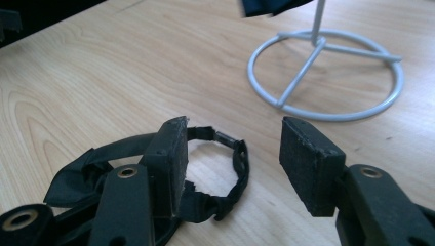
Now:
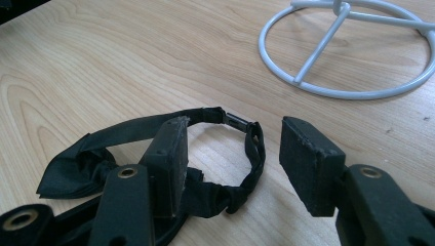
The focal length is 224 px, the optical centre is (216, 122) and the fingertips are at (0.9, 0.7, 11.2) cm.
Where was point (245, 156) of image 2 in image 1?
[232, 170]
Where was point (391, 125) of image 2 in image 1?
[359, 144]
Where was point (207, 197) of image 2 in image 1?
[197, 204]
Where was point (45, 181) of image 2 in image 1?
[52, 191]
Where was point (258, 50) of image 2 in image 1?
[246, 75]
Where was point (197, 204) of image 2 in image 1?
[188, 210]
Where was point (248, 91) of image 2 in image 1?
[237, 112]
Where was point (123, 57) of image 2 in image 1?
[124, 78]
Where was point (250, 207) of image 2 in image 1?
[236, 216]
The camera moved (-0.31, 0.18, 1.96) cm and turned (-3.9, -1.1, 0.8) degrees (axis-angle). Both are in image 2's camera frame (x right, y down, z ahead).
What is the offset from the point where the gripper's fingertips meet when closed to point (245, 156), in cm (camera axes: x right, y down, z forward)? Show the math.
Match in image 1: (232, 170)
Lens distortion: small
Corrected for the turn = (232, 170) rotated by (3.9, 1.1, -0.8) degrees = (237, 154)
Disparity in x = 237 − 245 = -8 px, too small to triangulate
Depth ≈ 14.2 cm
Right of the camera = (x − centre x) × depth / focal length = (245 − 216) × 14.2 / 224 = 1.8 cm
Down from the camera = (y − centre y) × depth / focal length = (156 − 122) × 14.2 / 224 = 2.2 cm
Offset = (right, down, depth) − fingertips = (1.8, 2.2, 14.2) − (0.9, 0.7, 11.2) = (0.9, 1.5, 3.0) cm
Would closing now pinch that exact spot? no
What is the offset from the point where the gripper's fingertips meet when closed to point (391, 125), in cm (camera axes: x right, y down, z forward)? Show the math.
Match in image 1: (359, 144)
Lens distortion: small
Corrected for the turn = (359, 144) rotated by (3.9, 1.1, -0.8) degrees = (365, 127)
Disparity in x = 365 − 391 = -26 px
Pixels from centre = 365 − 216 = 149 px
Depth = (focal length × move right − pixels from centre × move ahead) / disparity = (224 × (-0.31) − 149 × 1.96) / (-26) = (-69.44 − 292.04) / (-26) = -361.48 / (-26) = 13.9 cm
Right of the camera = (x − centre x) × depth / focal length = (391 − 216) × 13.9 / 224 = 10.9 cm
Down from the camera = (y − centre y) × depth / focal length = (125 − 122) × 13.9 / 224 = 0.2 cm
Offset = (right, down, depth) − fingertips = (10.9, 0.2, 13.9) − (0.9, 0.7, 11.2) = (10.0, -0.5, 2.7) cm
Would closing now pinch that exact spot? no
